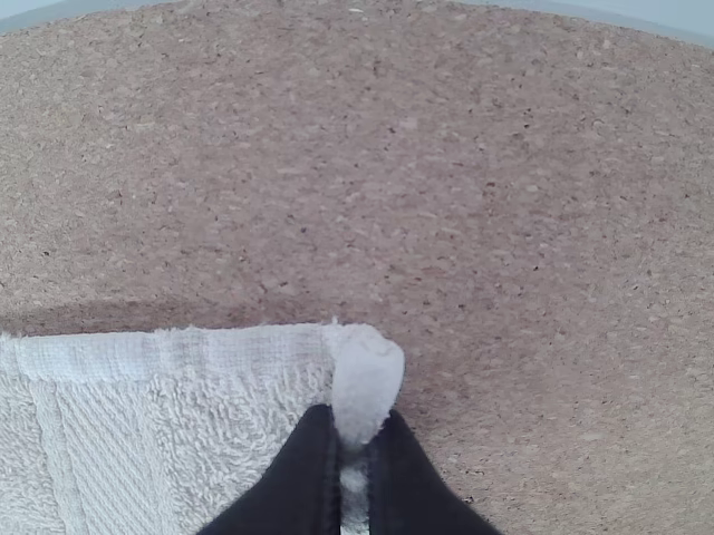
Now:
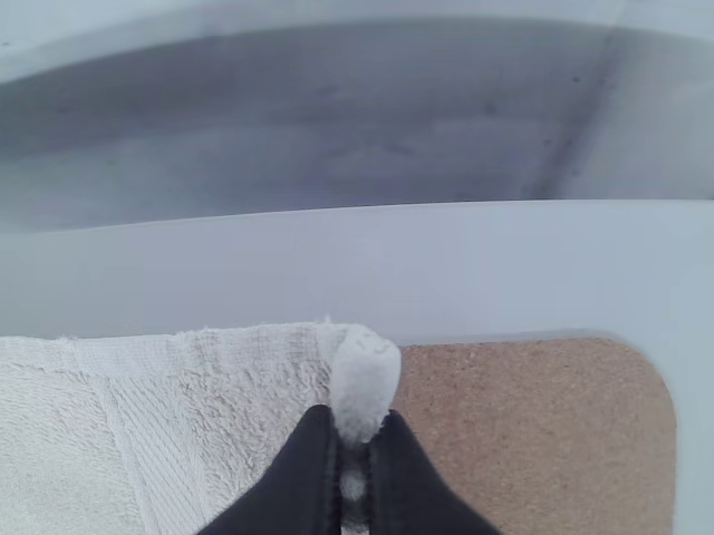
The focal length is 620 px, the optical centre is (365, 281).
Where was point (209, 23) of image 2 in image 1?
out of view
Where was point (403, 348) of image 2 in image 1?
[460, 7]
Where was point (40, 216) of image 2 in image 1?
out of view
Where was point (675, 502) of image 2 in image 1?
out of view
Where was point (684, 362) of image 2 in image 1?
out of view
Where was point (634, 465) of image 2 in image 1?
out of view
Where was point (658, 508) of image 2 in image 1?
out of view
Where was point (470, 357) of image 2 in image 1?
[594, 46]
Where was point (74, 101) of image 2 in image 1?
out of view
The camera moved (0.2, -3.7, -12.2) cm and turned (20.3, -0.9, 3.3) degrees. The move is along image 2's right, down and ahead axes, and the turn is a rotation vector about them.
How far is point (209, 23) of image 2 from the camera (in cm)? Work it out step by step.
Same point in image 1: out of view, so can't triangulate
Depth by eye ≈ 24.7 cm
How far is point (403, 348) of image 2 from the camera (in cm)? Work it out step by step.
Same point in image 1: (460, 7)
Lens distortion: too large to triangulate
Depth by eye ≈ 22.9 cm
